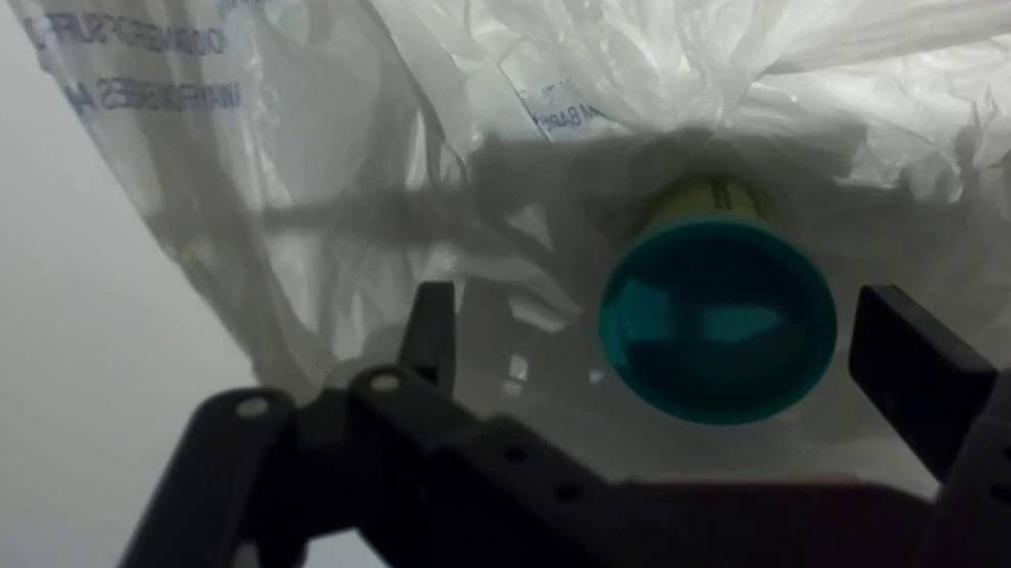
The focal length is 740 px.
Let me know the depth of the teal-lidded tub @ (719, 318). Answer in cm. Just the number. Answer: 17.0
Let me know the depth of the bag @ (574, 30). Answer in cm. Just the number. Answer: 19.9
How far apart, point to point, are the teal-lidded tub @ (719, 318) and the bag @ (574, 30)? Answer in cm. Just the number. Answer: 8.4
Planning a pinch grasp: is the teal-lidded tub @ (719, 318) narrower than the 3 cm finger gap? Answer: No
